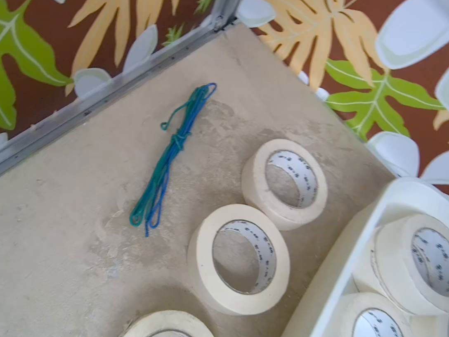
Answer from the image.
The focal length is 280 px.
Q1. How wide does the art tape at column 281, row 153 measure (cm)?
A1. 11.4

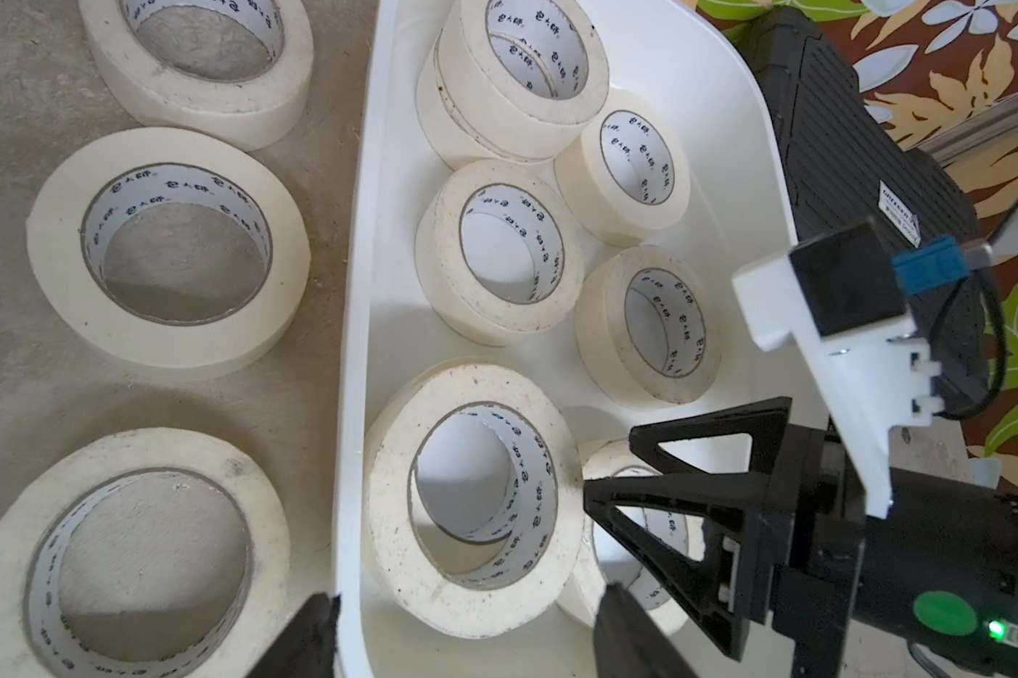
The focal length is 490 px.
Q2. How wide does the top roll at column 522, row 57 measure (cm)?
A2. 10.8

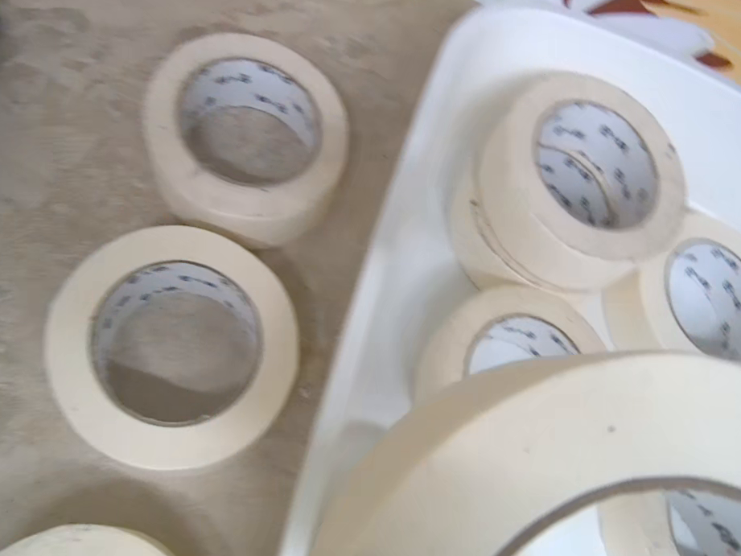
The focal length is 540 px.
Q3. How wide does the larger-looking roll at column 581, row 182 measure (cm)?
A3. 11.5

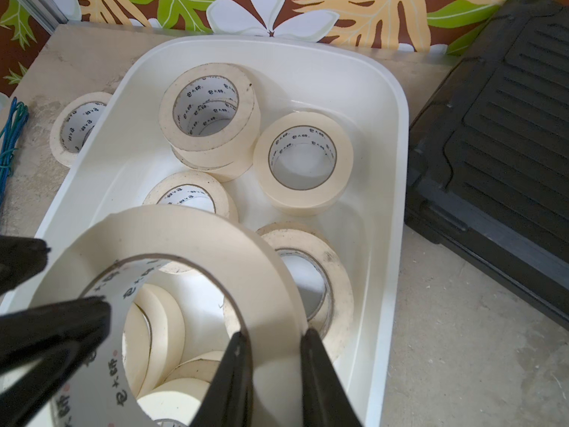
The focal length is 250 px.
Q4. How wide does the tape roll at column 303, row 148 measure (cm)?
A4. 11.6

